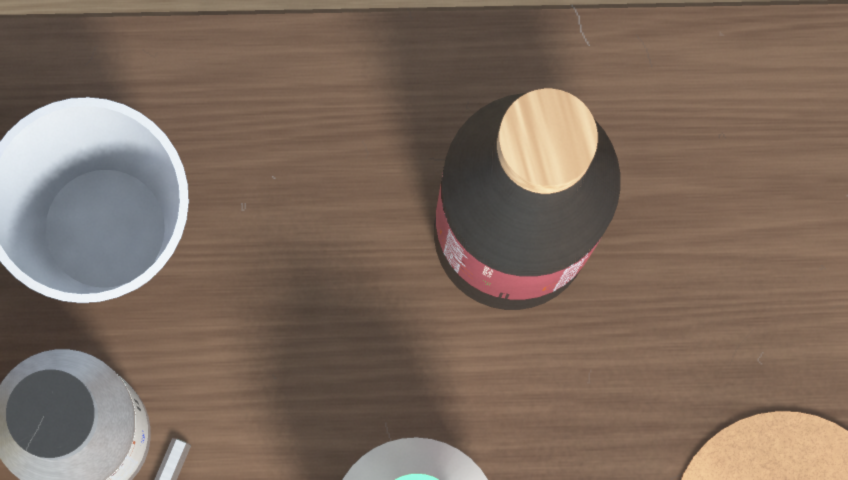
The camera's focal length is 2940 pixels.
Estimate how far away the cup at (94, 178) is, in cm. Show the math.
Physical span: about 7.2 cm
Opposite edges: (94, 98), (94, 301)
Span in pixels = 301 - 98 = 203 px
Distance = focal length * physical span / span in pixels = 2940 * 7.2 / 203 = 104.3 cm
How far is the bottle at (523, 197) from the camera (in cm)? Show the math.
Physical span: about 5.9 cm
Opposite edges: (448, 152), (598, 242)
Span in pixels = sqrt((598 - 448)^2 + (242 - 152)^2) = 175 px
Distance = focal length * physical span / span in pixels = 2940 * 5.9 / 175 = 99.1 cm
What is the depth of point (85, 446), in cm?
100.4
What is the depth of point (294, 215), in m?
1.125
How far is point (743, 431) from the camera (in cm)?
111.4
